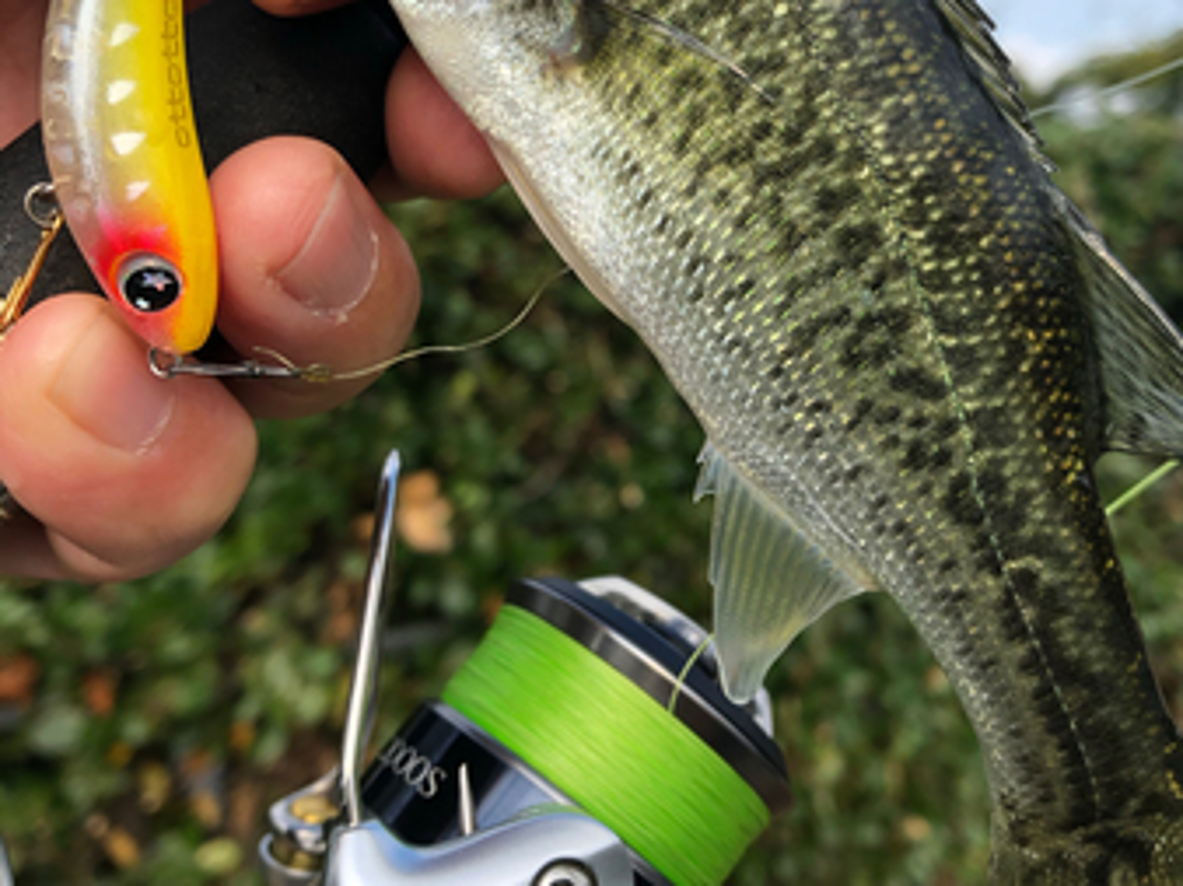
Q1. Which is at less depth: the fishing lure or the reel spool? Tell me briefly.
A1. The fishing lure, it seems.

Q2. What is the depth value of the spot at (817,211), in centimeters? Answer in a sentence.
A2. It's 16.7cm away.

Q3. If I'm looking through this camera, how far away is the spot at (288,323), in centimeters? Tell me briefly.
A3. 18.3cm or so.

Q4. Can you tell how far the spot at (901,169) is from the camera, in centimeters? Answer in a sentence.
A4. I'd estimate 16.6cm.

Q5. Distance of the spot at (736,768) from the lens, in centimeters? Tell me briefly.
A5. Around 18.0cm.

